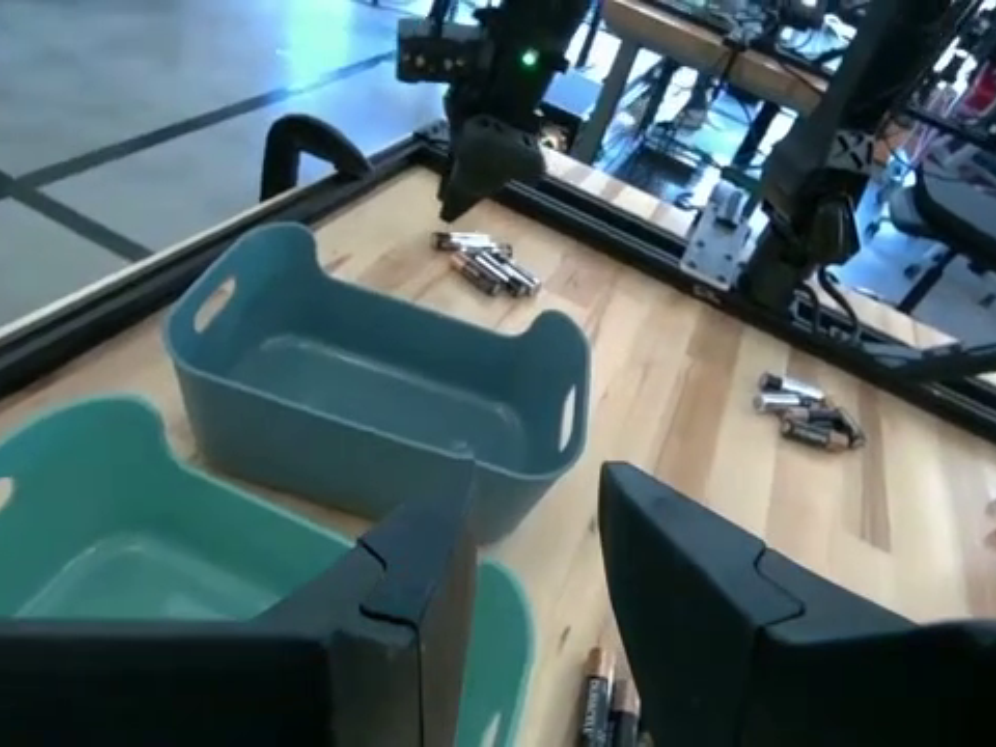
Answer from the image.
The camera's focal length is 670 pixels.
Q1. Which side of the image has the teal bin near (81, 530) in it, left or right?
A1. left

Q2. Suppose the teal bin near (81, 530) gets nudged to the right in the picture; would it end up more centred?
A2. yes

